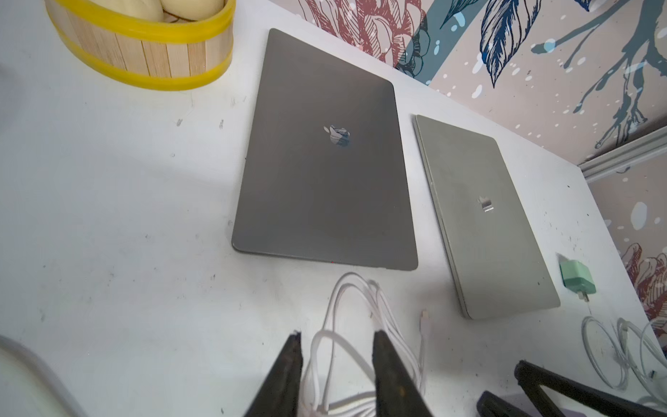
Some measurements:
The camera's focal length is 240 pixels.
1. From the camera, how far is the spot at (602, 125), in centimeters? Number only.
59.7
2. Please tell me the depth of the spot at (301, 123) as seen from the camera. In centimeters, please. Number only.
29.6
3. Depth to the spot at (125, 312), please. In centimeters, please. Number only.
17.8
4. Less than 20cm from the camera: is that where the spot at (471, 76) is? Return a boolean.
false
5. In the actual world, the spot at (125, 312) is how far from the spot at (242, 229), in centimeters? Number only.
9.8
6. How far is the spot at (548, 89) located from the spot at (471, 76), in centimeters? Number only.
18.6
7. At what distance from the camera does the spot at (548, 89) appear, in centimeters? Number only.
52.8
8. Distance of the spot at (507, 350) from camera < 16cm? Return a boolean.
false
